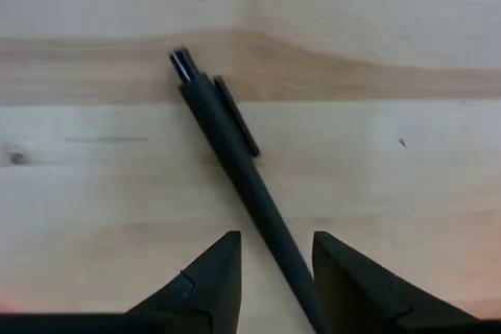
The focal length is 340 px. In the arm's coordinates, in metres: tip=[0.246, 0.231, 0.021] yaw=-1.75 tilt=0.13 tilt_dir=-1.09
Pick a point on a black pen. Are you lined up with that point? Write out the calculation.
Black pen: pixel (248, 183)
Spot straight below the gripper: (273, 229)
Offset right in the image ≈ -0.009 m
Offset up in the image ≈ 0.019 m
Image right, in the arm's axes = (cos(yaw), sin(yaw)) = (cos(-1.75), sin(-1.75)) = (-0.178, -0.984)
Image up, in the arm's axes = (-sin(yaw), cos(yaw)) = (0.984, -0.178)
Move = offset right * image right + offset up * image up = -0.009 * (-0.178, -0.984) + 0.019 * (0.984, -0.178) = (0.020, 0.005) m
Target = tip + move = (0.246, 0.231) + (0.020, 0.005) = (0.266, 0.236) m
Length of the move = sqrt(0.020^2 + 0.005^2) = 0.021 m
Lined up (within 0.02 m)? 0.021 >= 0.02, so no
